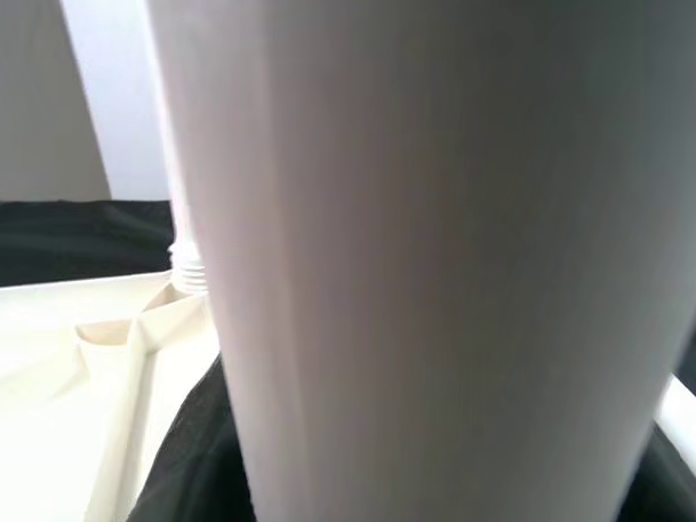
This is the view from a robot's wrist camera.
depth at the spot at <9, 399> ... 26 centimeters.
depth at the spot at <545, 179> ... 4 centimeters.
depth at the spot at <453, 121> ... 4 centimeters.
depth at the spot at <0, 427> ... 25 centimeters.
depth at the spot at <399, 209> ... 4 centimeters.
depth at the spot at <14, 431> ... 25 centimeters.
